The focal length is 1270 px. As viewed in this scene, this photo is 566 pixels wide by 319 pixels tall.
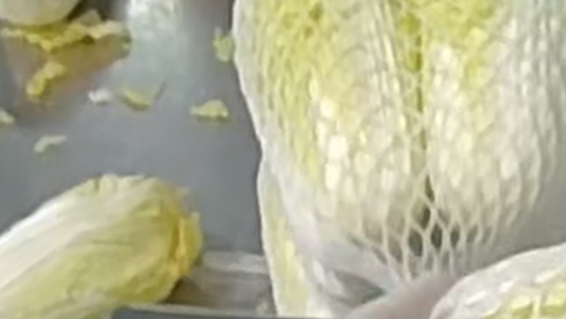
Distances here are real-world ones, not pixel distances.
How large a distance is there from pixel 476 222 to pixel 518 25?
3.79 inches

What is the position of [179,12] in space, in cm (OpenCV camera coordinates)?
(-8.1, -11.5, 100.7)

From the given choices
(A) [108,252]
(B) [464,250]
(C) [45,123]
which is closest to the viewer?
(B) [464,250]

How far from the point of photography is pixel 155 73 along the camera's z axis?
37.79 inches

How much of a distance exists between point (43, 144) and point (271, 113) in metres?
0.321

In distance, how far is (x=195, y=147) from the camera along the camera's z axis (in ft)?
3.006

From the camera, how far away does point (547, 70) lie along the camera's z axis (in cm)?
59.2

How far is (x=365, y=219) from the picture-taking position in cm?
59.3

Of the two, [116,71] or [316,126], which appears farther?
[116,71]

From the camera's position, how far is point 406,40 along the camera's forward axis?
2.029ft

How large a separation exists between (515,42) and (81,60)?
1.497 ft

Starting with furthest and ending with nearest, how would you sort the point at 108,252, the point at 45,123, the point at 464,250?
1. the point at 45,123
2. the point at 108,252
3. the point at 464,250

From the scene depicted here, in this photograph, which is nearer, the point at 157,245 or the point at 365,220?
the point at 365,220

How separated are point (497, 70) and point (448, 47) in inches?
1.12

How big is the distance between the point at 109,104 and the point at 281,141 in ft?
1.109

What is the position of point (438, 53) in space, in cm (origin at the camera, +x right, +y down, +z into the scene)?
(7.5, -5.1, 61.0)

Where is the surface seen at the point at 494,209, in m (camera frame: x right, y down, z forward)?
(0.097, 0.023, 0.583)

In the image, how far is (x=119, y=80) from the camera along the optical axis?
3.125 feet

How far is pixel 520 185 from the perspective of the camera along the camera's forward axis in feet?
1.907

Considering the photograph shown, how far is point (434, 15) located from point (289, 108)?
84 millimetres

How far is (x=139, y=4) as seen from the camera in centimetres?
101.4

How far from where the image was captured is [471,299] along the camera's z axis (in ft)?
1.493

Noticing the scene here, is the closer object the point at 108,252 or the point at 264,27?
the point at 264,27
